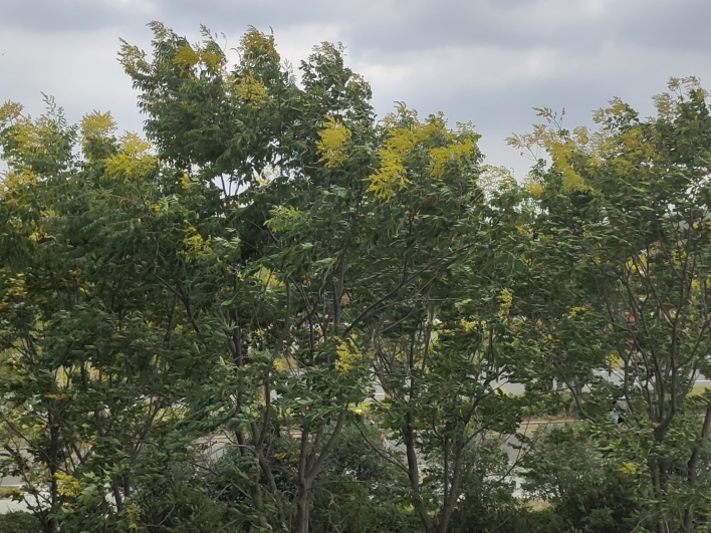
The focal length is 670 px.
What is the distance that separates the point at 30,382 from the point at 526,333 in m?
3.94

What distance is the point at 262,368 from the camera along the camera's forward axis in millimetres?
3777

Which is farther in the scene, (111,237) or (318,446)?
(318,446)

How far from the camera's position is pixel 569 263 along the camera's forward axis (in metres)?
5.05

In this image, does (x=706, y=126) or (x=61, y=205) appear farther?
(x=706, y=126)

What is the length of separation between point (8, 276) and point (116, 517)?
2.16 metres

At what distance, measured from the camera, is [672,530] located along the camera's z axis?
230 inches

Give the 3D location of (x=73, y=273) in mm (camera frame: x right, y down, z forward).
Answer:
(-2140, 53, 5087)

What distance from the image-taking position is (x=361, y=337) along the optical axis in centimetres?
476

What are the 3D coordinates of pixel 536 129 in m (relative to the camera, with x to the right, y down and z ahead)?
(1.46, -1.10, 5.47)

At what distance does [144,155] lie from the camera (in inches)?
163

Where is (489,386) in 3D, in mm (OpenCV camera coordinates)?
(1068, 961, 5400)

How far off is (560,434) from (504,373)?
0.70 m

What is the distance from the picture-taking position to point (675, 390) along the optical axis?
17.2 feet

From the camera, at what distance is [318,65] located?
448cm

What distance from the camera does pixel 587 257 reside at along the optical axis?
4843 mm

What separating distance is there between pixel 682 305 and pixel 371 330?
2.32 m

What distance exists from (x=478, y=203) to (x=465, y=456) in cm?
331

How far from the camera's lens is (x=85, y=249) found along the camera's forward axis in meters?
4.30

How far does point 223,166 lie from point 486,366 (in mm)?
2622

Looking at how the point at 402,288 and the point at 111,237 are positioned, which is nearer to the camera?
the point at 111,237
